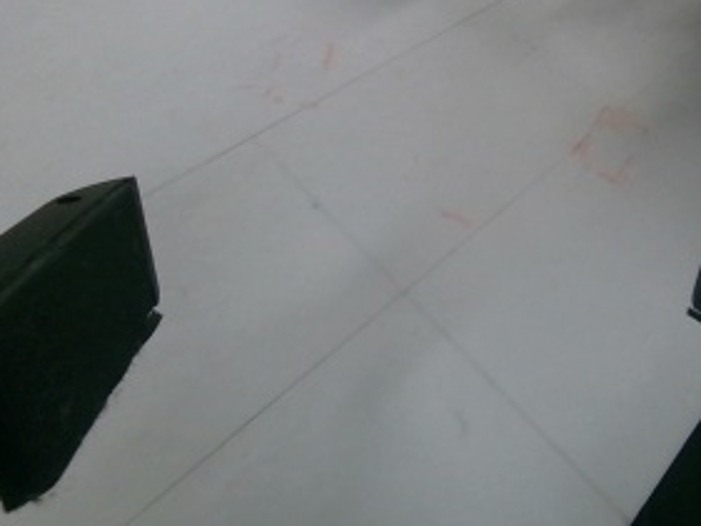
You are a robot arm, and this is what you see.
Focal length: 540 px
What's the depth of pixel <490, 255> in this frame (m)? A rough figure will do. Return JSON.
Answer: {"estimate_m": 0.22}
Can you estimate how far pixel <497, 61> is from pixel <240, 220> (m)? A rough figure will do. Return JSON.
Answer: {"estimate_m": 0.16}
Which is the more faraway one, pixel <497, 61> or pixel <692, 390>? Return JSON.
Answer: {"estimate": "pixel <497, 61>"}
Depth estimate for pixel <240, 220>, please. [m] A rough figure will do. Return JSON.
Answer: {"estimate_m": 0.21}
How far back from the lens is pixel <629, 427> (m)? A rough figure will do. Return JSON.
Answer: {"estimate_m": 0.19}
